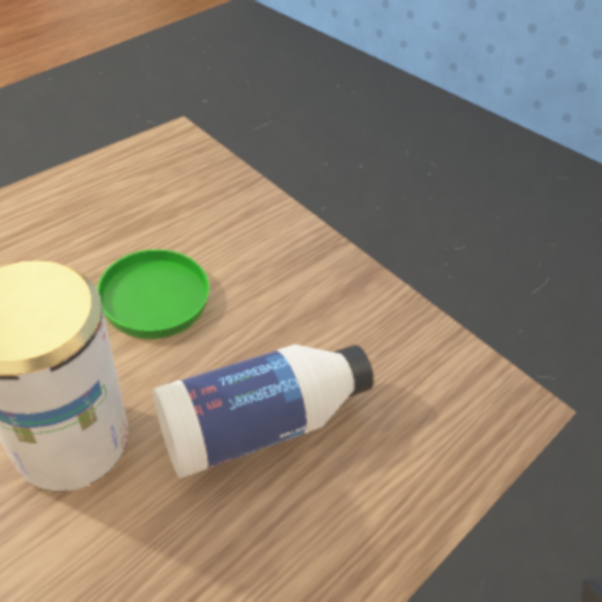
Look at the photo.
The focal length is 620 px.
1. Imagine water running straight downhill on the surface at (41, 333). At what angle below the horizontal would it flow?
0 degrees
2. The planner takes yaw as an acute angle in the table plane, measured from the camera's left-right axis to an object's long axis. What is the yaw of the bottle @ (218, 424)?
25 degrees
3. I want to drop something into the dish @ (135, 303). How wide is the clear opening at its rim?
75mm
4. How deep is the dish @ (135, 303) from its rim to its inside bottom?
9mm
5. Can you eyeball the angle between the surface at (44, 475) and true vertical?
0 degrees
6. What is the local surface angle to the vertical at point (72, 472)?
0 degrees
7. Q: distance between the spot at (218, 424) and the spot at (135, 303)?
143mm
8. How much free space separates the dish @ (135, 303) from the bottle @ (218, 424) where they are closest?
58mm
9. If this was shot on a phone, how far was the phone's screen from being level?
42 degrees
